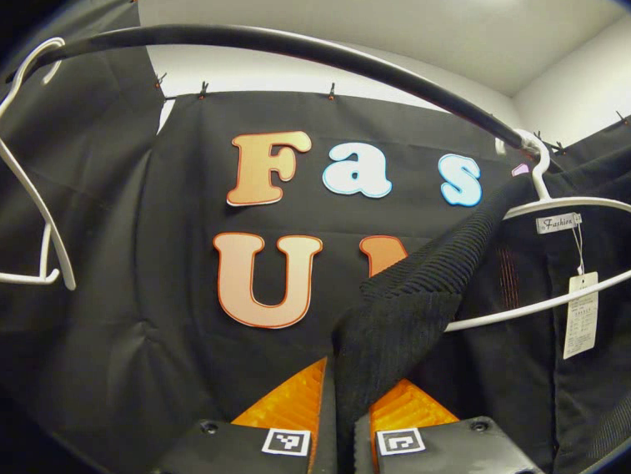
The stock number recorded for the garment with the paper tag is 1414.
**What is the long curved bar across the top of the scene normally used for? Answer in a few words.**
Hanging up clothes

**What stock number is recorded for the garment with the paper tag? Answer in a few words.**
Stock number 1414

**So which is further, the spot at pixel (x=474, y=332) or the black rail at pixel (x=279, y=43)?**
The spot at pixel (x=474, y=332)

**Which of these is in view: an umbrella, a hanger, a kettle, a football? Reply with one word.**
Hanger

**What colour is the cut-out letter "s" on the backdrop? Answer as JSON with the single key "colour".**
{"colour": "light blue"}

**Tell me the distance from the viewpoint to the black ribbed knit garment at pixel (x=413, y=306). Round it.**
11 centimeters

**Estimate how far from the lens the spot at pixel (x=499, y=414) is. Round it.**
11 centimeters

